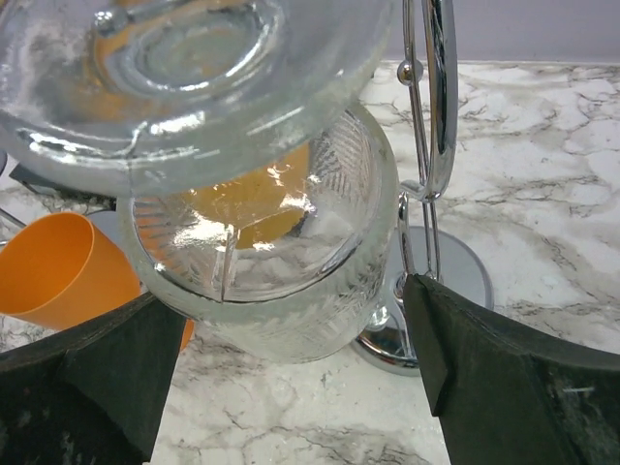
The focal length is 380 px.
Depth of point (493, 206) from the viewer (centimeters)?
40.4 cm
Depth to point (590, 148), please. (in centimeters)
41.7 cm
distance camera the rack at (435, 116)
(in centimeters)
13.9 cm
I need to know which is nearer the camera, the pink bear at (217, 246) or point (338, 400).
not found
